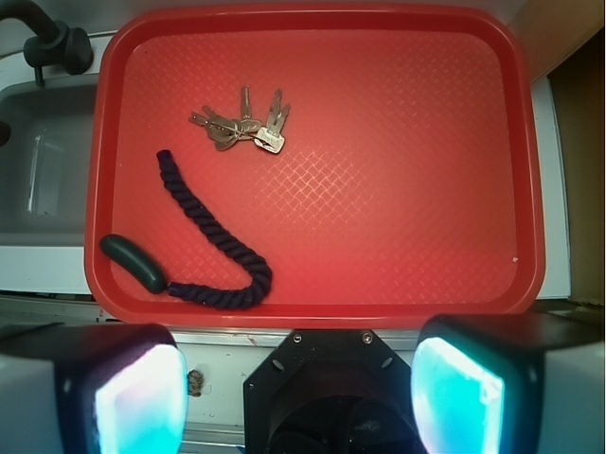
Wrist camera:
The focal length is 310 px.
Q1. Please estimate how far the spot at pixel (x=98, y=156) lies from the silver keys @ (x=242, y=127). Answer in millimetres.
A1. 144

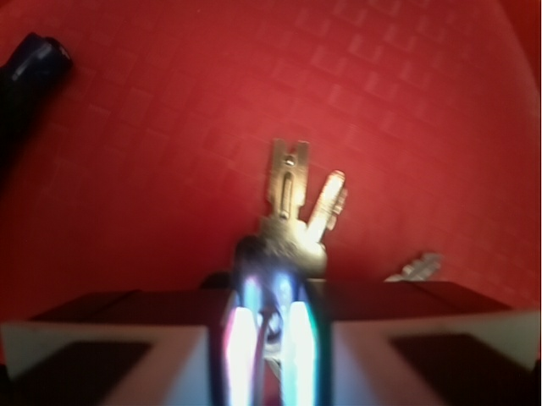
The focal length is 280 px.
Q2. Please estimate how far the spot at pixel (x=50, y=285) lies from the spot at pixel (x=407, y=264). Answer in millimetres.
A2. 110

